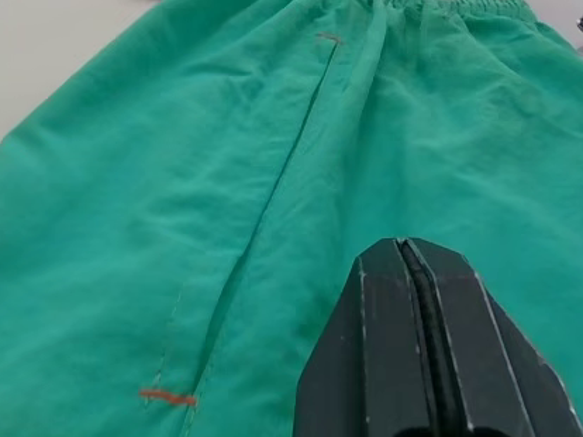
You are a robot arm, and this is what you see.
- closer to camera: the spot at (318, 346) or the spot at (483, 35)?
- The spot at (318, 346)
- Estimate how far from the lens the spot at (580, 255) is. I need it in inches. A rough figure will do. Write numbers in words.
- Four inches
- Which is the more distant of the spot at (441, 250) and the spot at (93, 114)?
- The spot at (93, 114)
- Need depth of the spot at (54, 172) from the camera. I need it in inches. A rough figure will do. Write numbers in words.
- Six inches
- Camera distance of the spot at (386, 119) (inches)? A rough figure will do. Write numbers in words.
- Six inches
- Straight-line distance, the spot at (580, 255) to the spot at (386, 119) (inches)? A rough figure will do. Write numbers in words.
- Three inches
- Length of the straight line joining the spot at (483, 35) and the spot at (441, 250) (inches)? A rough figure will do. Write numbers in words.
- Six inches
